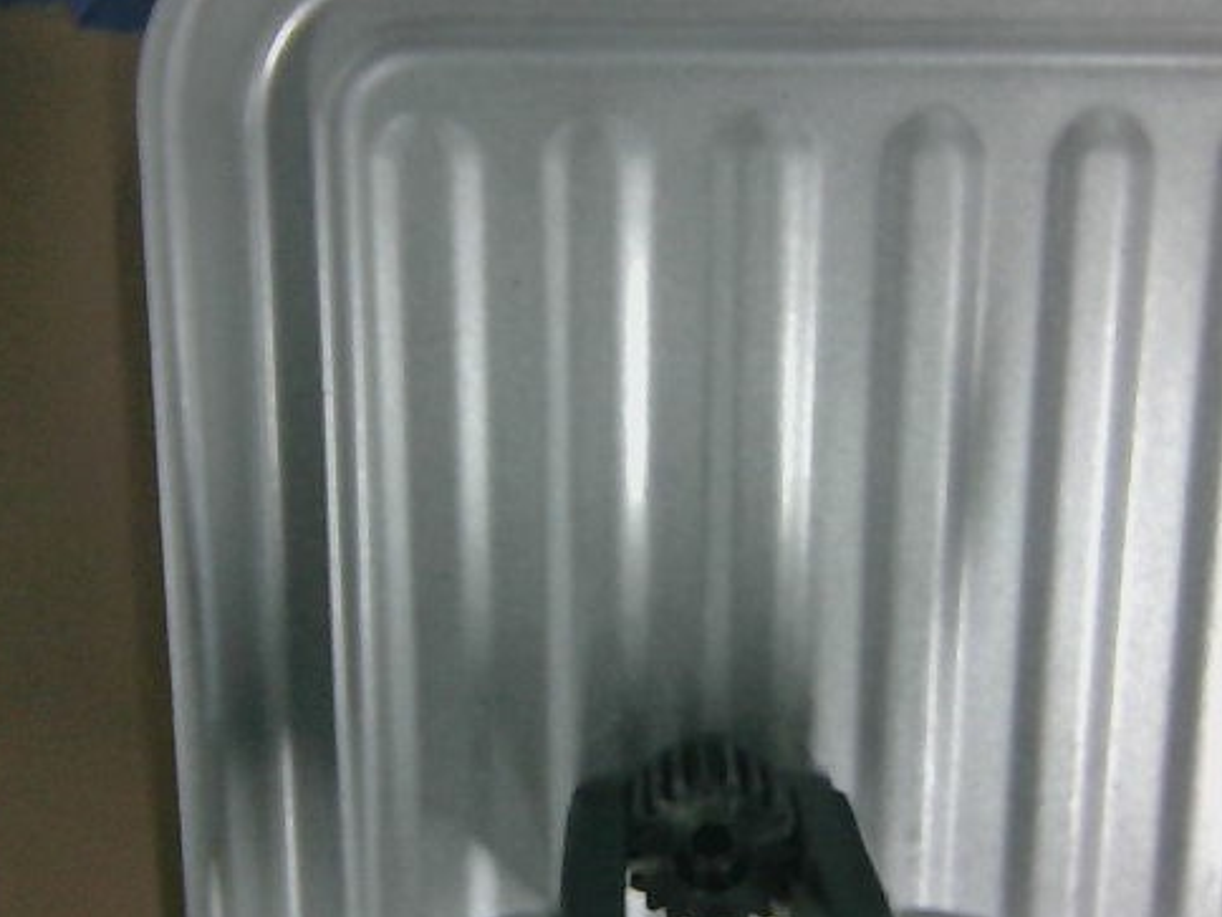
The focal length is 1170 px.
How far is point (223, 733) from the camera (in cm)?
15.5
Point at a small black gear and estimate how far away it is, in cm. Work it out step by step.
Pixel: (713, 814)
Opposite edges: (632, 834), (794, 834)
Size in the image = 794 - 632 = 162 px
Actual size ≈ 2.0 cm
Distance = focal length · actual size / size in the image = 1170 · 2.0 / 162 = 14.4 cm
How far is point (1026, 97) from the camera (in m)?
0.139
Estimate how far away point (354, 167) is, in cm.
14.0
